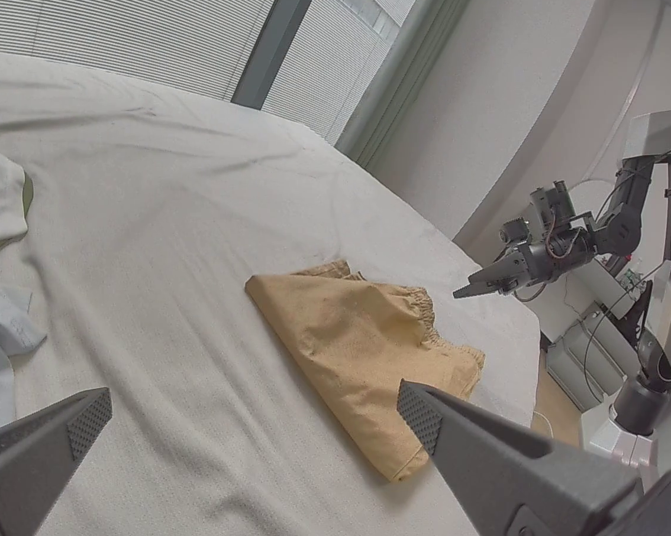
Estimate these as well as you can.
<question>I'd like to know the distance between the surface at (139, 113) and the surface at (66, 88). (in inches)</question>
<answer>I'd say 8.2 inches.</answer>
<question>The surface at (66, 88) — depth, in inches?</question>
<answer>The camera is 17.9 inches from the surface at (66, 88).</answer>
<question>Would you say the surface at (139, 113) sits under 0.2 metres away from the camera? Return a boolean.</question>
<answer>False</answer>
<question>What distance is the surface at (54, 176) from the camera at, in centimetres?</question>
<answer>It's roughly 26.8 centimetres from the lens.</answer>
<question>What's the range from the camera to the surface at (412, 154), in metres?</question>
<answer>Its depth is about 2.038 metres.</answer>
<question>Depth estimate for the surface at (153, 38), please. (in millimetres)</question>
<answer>Roughly 832 millimetres from the viewpoint.</answer>
